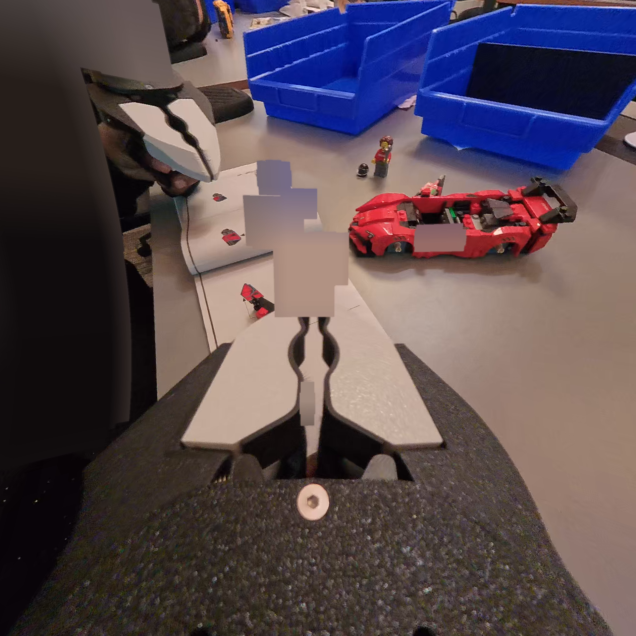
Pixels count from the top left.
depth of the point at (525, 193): 24.0 cm
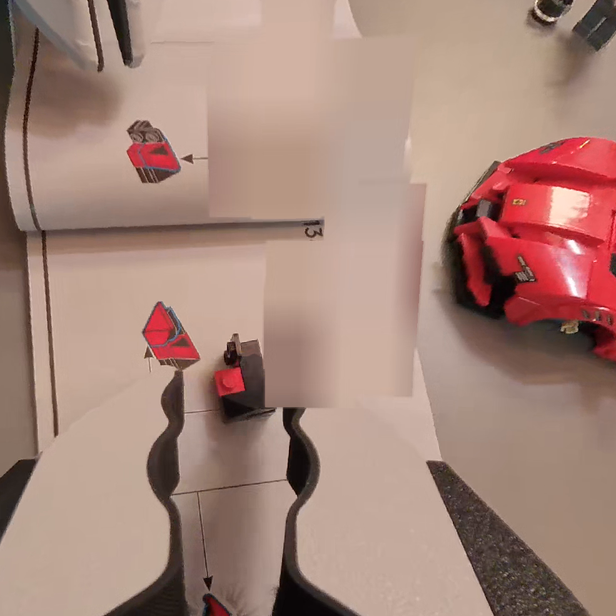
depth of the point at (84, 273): 16.3 cm
